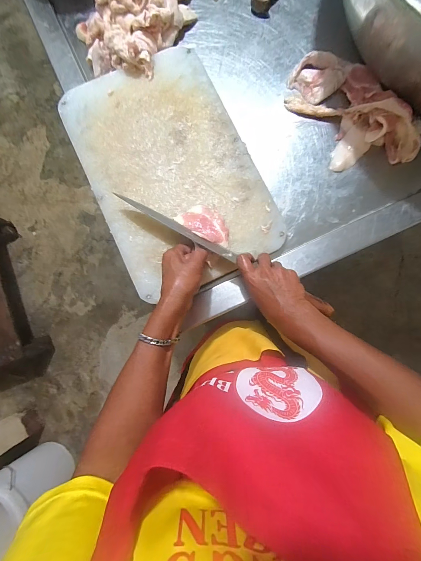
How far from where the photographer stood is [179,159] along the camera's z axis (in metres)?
0.502

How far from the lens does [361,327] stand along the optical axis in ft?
4.094

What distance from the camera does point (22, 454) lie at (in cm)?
105.4

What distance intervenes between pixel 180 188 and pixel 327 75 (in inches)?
14.13

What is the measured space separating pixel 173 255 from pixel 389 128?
465 millimetres

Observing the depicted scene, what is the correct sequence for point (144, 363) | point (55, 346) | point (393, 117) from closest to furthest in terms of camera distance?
1. point (144, 363)
2. point (393, 117)
3. point (55, 346)

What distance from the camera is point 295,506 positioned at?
17.1cm

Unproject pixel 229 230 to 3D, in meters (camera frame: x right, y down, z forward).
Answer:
(0.035, -0.092, 0.483)

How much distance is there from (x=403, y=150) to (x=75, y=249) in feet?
4.540

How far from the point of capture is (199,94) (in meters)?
0.513

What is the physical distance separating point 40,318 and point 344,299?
4.814 feet

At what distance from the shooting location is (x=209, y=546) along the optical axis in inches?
6.70

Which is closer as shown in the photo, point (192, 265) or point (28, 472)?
point (192, 265)

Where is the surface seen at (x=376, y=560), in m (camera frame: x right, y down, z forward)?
(0.092, 0.156, 0.146)

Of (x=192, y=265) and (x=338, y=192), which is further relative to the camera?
(x=338, y=192)

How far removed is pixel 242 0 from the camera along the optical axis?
0.547 m

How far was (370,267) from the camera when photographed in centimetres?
128.0

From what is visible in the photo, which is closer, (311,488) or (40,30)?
(311,488)

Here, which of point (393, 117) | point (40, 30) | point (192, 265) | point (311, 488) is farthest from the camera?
point (40, 30)

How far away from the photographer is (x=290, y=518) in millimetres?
164

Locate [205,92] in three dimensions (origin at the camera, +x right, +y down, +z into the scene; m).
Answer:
(-0.010, -0.368, 0.514)

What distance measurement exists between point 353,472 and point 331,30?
0.784 m

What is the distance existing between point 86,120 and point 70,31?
245 millimetres
